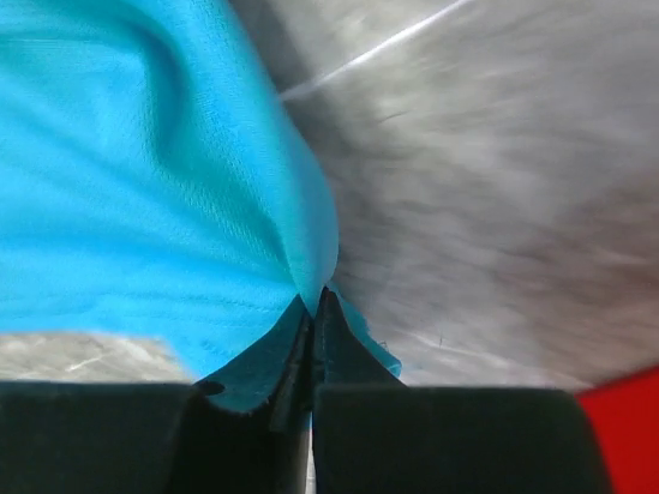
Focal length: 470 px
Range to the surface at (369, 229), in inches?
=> about 6 inches
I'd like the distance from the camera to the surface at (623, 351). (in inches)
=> about 7 inches
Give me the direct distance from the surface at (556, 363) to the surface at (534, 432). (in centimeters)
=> about 18 centimeters
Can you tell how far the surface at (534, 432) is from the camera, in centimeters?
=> about 3 centimeters
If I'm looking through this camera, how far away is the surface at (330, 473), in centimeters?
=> about 3 centimeters
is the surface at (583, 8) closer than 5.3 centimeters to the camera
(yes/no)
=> no
